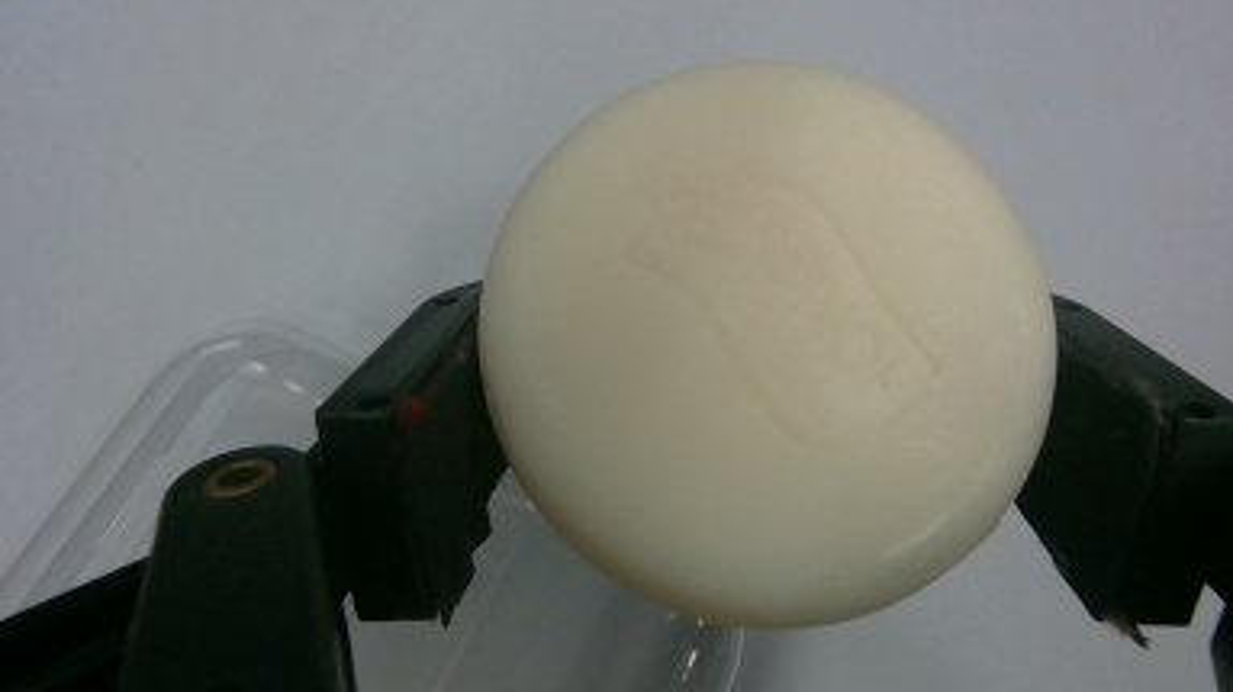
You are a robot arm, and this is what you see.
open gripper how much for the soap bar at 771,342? 2.3 in
